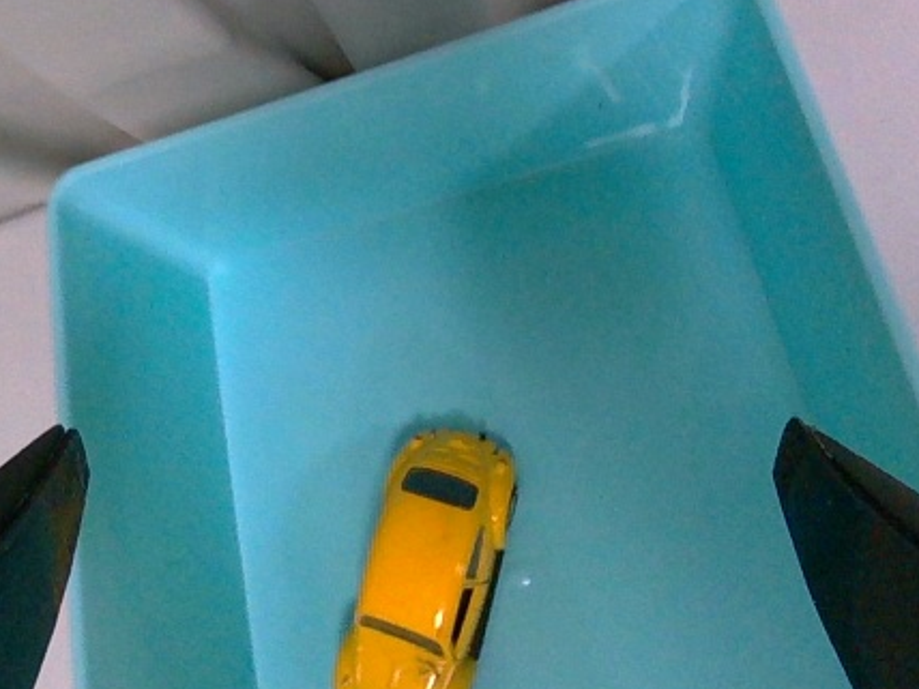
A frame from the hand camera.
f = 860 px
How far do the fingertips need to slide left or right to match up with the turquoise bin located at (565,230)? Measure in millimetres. 82 millimetres right, approximately.
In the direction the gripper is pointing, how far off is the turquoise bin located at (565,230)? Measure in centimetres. About 22.4 centimetres, forward only.
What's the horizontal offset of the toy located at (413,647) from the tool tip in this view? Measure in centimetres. From here, 1.6 centimetres right.
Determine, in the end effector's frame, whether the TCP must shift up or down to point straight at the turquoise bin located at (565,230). Move down.
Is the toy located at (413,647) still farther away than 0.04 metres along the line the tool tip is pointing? Yes
